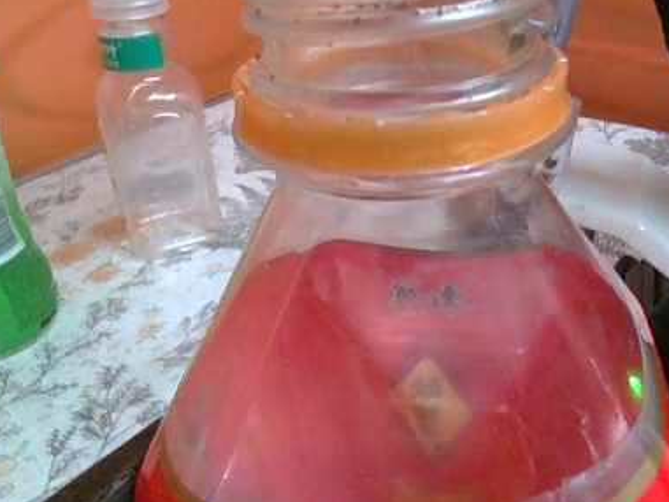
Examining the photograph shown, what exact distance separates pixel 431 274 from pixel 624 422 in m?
0.024

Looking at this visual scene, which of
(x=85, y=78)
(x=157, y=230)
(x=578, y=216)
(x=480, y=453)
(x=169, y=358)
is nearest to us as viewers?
(x=480, y=453)

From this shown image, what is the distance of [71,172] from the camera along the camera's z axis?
0.556m

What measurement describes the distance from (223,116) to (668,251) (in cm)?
54.0

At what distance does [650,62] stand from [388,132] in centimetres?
61.1

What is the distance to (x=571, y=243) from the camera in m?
0.078

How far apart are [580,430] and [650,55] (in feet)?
2.010

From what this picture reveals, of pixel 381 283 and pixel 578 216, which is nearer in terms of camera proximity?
pixel 381 283

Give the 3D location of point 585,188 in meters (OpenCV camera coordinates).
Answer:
(0.061, -0.015, 0.162)

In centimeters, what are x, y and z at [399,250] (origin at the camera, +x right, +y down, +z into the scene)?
(0.7, 0.0, 7.1)

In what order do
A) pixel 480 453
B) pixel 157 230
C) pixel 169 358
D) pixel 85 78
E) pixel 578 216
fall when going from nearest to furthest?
1. pixel 480 453
2. pixel 578 216
3. pixel 169 358
4. pixel 157 230
5. pixel 85 78

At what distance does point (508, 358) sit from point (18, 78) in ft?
1.956

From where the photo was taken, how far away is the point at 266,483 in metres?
0.065

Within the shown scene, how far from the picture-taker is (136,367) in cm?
35.0

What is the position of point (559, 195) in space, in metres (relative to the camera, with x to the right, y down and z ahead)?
(0.055, -0.013, 0.162)

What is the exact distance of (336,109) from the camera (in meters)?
0.068

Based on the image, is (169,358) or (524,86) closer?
(524,86)

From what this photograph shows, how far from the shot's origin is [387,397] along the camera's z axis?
66mm

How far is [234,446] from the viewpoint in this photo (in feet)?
0.225

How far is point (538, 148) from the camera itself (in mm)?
70

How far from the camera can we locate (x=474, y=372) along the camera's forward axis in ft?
0.217

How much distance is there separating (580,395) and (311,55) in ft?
0.141

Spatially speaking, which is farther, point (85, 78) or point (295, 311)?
point (85, 78)
